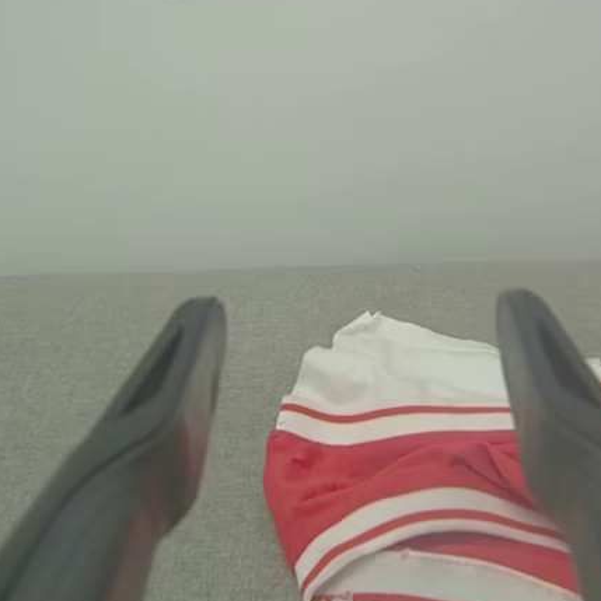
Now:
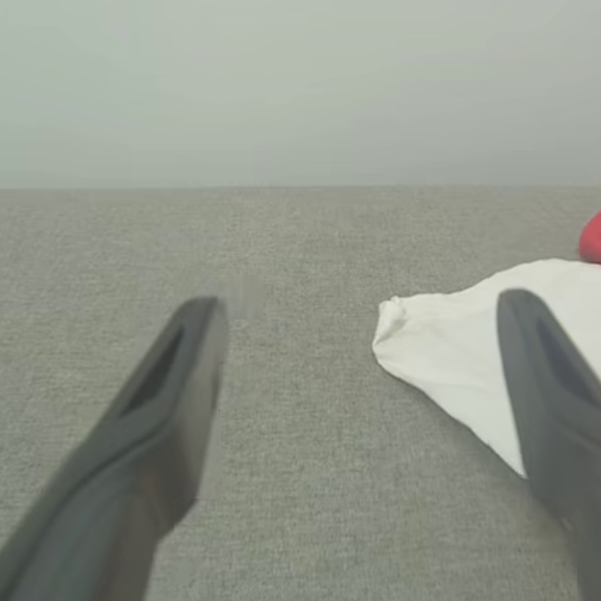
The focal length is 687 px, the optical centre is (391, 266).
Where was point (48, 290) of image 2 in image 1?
[87, 380]
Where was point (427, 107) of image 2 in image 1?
[442, 183]
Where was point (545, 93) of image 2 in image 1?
[555, 167]
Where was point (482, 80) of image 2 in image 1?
[494, 157]
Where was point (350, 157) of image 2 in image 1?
[369, 233]
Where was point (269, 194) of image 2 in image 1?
[293, 276]
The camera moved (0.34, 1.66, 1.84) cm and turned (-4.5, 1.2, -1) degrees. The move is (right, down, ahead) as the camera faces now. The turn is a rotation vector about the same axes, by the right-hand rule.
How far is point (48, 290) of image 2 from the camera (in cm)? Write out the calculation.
Match in image 1: (87, 380)
Lens distortion: small
Corrected for the turn = (87, 380) rotated by (4.5, -1.2, 1) degrees = (71, 321)
Disparity in y = 321 - 290 = 31 px
Pixels from centre = 321 - 266 = 55 px
Depth = (focal length * move down - pixels from centre * move ahead) / disparity = (687 * 1.66 - 55 * 1.84) / 31 = (1140.42 - 101.2) / 31 = 1039.22 / 31 = 33.5 cm
